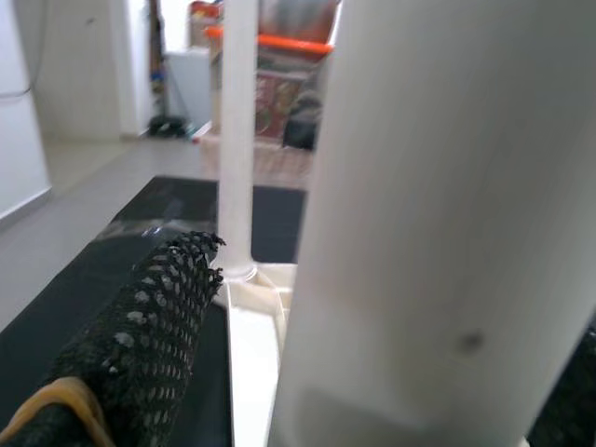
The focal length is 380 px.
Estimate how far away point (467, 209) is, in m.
0.05
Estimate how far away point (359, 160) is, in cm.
5.5
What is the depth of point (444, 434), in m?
0.06
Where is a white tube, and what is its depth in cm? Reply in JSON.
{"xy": [235, 213], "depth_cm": 35.6}
